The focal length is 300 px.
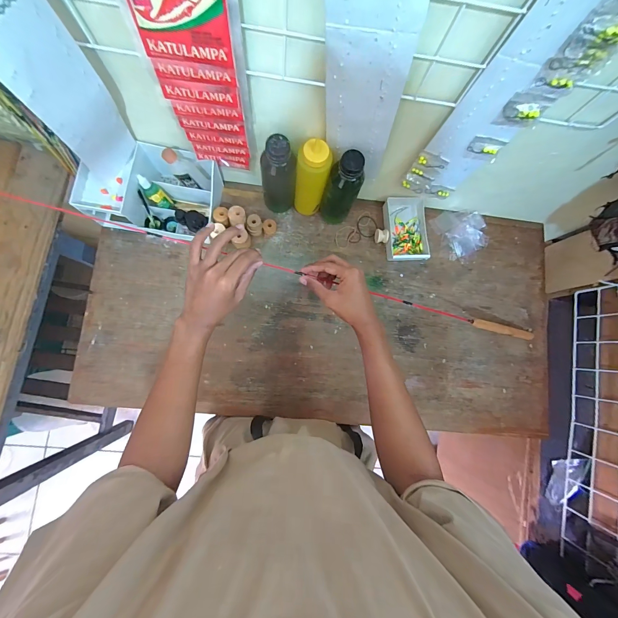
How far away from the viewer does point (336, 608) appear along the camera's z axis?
0.193 meters

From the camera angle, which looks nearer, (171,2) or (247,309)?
(171,2)

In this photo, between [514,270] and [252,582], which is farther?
[514,270]

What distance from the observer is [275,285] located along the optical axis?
0.652 m

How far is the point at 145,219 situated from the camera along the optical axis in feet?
2.005

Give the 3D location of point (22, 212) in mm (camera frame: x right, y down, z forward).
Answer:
(-516, -173, 543)

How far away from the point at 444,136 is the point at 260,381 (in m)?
0.533

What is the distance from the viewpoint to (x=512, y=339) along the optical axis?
66.4 centimetres

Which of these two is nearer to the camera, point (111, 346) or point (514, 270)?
point (111, 346)

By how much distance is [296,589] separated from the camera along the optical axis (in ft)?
0.659

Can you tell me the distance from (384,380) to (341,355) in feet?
0.714

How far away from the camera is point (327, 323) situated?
0.649 meters

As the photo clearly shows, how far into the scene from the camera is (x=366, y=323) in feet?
1.445

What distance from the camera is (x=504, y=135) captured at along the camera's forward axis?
0.429 m

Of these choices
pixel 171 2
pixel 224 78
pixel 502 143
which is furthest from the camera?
pixel 502 143

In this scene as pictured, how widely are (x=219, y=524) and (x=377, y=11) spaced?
1.632 ft

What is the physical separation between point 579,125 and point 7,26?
69.0 centimetres

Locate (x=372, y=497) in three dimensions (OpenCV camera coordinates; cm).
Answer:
(6.3, 18.8, 30.1)

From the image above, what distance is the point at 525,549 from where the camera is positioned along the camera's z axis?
0.608m

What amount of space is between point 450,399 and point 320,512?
1.555 ft

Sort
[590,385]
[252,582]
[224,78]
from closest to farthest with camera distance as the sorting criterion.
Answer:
[252,582] → [224,78] → [590,385]

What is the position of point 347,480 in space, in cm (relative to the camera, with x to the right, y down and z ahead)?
(4.1, 18.0, 31.7)

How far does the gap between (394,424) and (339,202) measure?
40.3 centimetres
